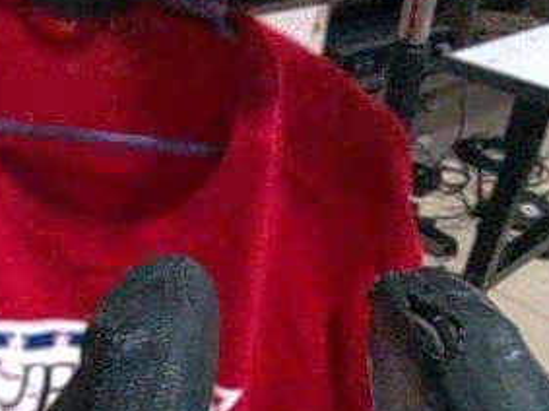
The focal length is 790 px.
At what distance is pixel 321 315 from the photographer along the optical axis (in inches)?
16.52

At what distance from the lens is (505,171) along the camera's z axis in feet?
2.637

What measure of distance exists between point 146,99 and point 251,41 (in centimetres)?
6.0

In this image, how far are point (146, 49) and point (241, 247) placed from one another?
0.332ft

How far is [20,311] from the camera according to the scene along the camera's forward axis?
39.0cm

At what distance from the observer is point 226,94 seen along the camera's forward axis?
14.63 inches

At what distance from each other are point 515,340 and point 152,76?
0.309 metres

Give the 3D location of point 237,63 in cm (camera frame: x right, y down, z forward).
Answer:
(-1.7, -6.3, 35.9)

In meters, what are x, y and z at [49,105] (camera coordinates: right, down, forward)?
(-0.105, -0.046, 0.367)

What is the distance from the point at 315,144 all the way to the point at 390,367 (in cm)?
29.5

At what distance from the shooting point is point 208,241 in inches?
15.12

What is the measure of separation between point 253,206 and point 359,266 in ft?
0.225

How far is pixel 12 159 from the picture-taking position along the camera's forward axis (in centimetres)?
37.4

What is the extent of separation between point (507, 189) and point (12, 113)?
564 mm

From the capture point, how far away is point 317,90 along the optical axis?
1.200 feet

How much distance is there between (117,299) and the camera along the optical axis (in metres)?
0.085

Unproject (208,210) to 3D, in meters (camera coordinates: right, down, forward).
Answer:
(-0.032, 0.003, 0.379)

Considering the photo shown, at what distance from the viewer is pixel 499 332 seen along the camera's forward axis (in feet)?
0.254
